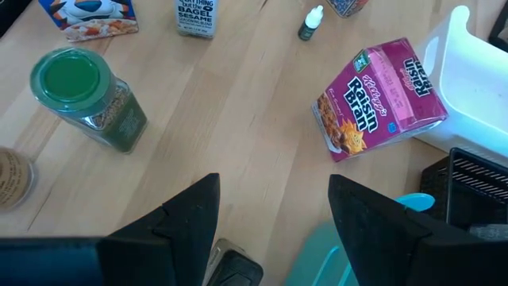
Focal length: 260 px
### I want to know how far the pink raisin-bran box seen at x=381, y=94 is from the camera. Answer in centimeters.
19.0cm

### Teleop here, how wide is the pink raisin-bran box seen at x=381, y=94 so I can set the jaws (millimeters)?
73mm

